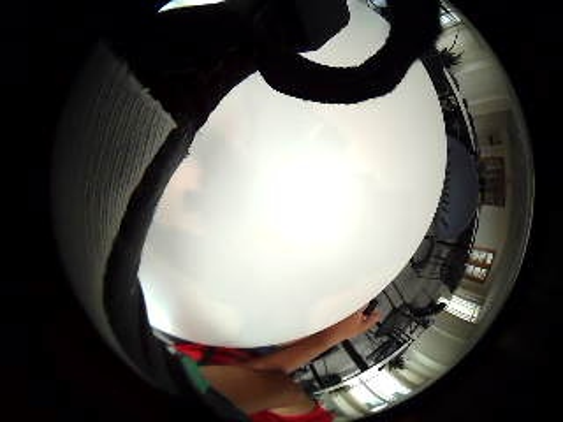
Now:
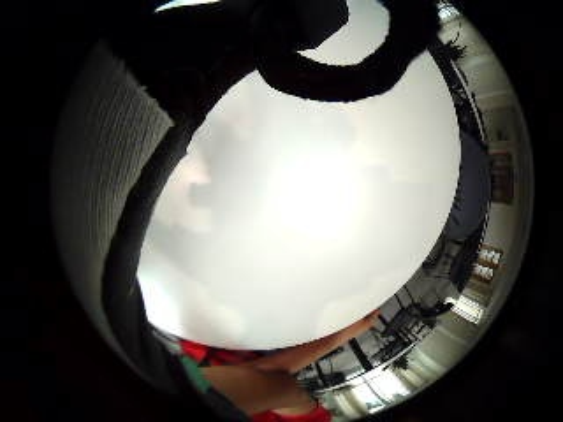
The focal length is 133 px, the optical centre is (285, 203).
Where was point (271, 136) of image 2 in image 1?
[266, 142]
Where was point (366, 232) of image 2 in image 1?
[355, 234]
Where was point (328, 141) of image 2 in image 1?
[319, 148]
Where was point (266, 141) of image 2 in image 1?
[261, 147]
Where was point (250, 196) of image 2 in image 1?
[245, 199]
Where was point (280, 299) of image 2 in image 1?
[273, 298]
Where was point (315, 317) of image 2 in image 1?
[308, 315]
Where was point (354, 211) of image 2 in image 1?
[343, 214]
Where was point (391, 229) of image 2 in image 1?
[379, 230]
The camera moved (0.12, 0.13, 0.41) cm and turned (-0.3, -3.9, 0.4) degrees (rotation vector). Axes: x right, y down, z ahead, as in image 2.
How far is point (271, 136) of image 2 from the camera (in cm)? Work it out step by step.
In image 1: (266, 142)
Lens distortion: small
With the camera's turn undone = (266, 142) rotated by (0.3, 3.9, -0.4) degrees = (275, 142)
Disparity in y = 142 - 136 = 6 px, too small to triangulate
Depth ≈ 6.6 cm
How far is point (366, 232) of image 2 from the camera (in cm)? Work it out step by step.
In image 1: (355, 234)
Lens distortion: too large to triangulate
Depth ≈ 7.9 cm
